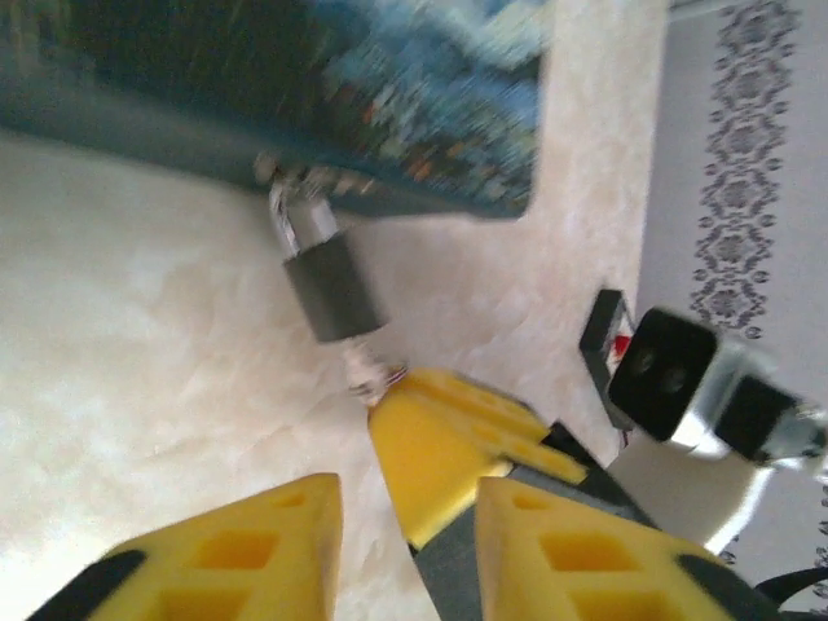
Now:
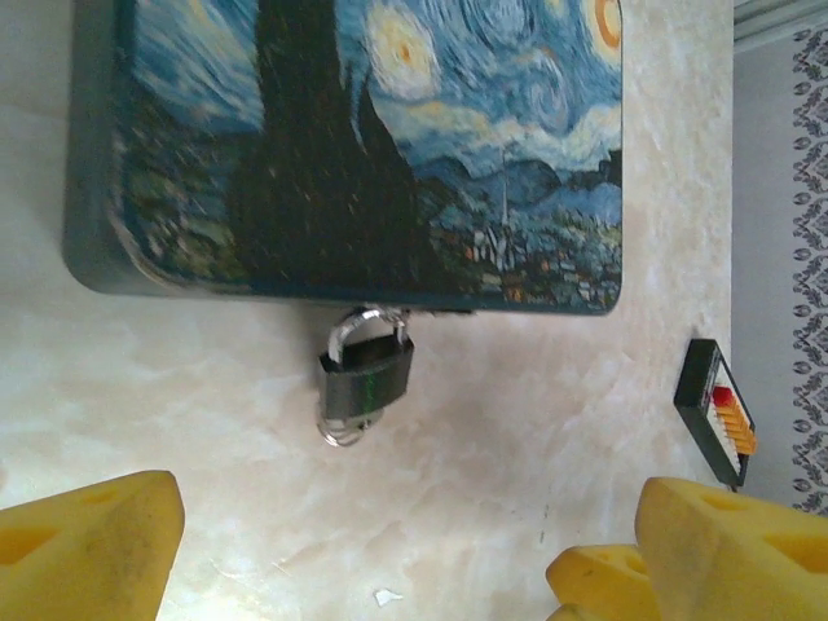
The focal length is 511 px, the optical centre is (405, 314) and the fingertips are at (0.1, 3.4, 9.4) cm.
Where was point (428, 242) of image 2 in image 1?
[321, 89]
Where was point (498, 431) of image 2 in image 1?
[404, 347]
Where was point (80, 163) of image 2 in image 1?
out of view
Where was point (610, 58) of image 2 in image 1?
out of view
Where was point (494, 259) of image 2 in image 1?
[395, 129]
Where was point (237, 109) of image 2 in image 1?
out of view
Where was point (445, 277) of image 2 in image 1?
[339, 132]
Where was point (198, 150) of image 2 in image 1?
out of view
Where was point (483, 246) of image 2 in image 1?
[383, 111]
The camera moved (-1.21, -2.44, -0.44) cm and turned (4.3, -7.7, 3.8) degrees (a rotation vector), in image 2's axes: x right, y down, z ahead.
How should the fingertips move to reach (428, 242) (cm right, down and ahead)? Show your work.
In image 1: (321, 89)
Lens distortion: small
With the camera's turn undone = (321, 89) rotated by (-4.3, 7.7, -3.8) degrees = (379, 140)
Shift in y = 140 − 242 = -102 px
Pixels from centre = 140 − 314 = -174 px
Depth = (focal length × move down − pixels from centre × move ahead) ÷ shift = (511 × (-2.44) − (-174) × (-0.44)) ÷ (-102) = (-1246.84 − 76.56) ÷ (-102) = -1323.4 ÷ (-102) = 13.0 cm
Right of the camera = (x − centre x) × depth ÷ focal length = (428 − 405) × 13.0 ÷ 511 = 0.6 cm
Down from the camera = (y − centre y) × depth ÷ focal length = (242 − 314) × 13.0 ÷ 511 = -1.8 cm
Offset = (right, down, depth) − fingertips = (0.6, -1.8, 13.0) − (0.1, 3.4, 9.4) = (0.5, -5.2, 3.6) cm
If I closed now, would that point be between the fingertips? no
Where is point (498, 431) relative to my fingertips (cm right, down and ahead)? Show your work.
In image 1: (404, 347)
Lens distortion: small
With the camera's turn undone = (404, 347) rotated by (-4.3, 7.7, -3.8) degrees = (477, 384)
Shift in y = 384 − 431 = -47 px
Pixels from centre = 384 − 314 = 70 px
Depth = (focal length × move down − pixels from centre × move ahead) ÷ shift = (511 × (-2.44) − 70 × (-0.44)) ÷ (-47) = (-1246.84 − (-30.8)) ÷ (-47) = -1216.04 ÷ (-47) = 25.9 cm
Right of the camera = (x − centre x) × depth ÷ focal length = (498 − 405) × 25.9 ÷ 511 = 4.7 cm
Down from the camera = (y − centre y) × depth ÷ focal length = (431 − 314) × 25.9 ÷ 511 = 5.9 cm
Offset = (right, down, depth) − fingertips = (4.7, 5.9, 25.9) − (0.1, 3.4, 9.4) = (4.6, 2.5, 16.5) cm
If I closed now, would that point be between the fingertips? no
